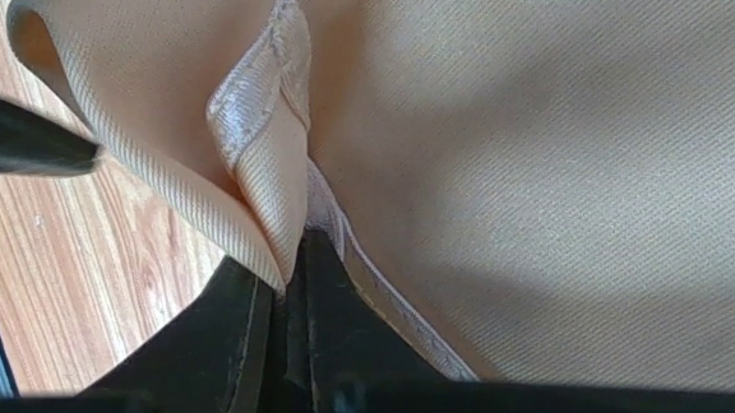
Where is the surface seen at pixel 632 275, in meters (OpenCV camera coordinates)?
(0.038, 0.010, 0.125)

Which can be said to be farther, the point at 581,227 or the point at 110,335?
the point at 110,335

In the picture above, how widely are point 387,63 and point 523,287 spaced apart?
42 mm

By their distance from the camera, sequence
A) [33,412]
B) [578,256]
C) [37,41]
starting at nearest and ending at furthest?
[33,412] < [37,41] < [578,256]

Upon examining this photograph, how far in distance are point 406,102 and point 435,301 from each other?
34 mm

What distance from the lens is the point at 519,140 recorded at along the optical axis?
0.419ft

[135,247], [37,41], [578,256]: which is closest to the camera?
[37,41]

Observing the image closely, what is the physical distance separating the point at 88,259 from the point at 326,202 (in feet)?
0.266

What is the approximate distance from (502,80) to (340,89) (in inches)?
1.13

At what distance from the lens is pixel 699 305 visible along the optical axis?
12.1 centimetres

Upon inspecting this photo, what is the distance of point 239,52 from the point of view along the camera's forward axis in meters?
0.122

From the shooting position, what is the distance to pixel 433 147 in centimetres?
13.5

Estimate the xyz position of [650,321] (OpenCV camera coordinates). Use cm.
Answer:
(4.0, 1.6, 12.5)

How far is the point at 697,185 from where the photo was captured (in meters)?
0.116

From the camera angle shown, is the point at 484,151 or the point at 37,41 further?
the point at 484,151

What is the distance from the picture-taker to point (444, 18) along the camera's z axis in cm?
12.7

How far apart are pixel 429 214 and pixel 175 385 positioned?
68 mm

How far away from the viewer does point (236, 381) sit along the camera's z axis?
0.081 metres

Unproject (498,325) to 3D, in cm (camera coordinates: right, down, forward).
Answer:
(2.1, 1.9, 13.7)

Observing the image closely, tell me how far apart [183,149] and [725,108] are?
0.072 metres

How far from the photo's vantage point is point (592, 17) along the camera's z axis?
0.383 ft

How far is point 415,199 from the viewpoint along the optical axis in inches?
5.48

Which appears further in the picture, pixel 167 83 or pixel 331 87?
pixel 331 87
